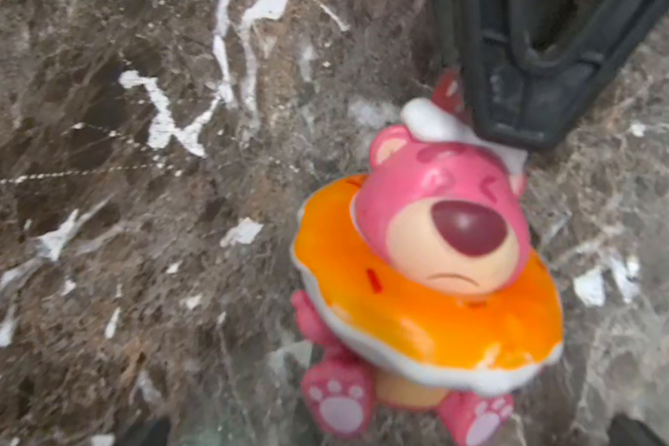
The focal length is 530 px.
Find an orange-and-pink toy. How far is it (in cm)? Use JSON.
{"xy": [429, 308], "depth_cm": 8.8}
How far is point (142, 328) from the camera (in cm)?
15.0
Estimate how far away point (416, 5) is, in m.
0.160
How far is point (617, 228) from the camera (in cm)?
12.5
